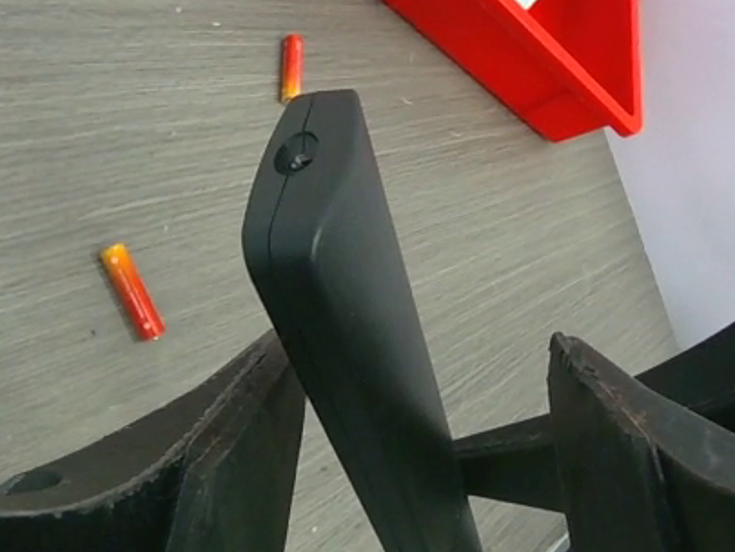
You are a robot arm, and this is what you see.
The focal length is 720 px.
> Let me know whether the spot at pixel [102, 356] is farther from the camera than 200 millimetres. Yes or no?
yes
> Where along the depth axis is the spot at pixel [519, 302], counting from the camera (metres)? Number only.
0.514
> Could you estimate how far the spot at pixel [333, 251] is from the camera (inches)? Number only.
3.6
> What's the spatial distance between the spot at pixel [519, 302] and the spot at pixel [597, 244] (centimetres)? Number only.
14.4
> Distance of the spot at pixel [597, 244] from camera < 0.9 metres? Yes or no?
yes
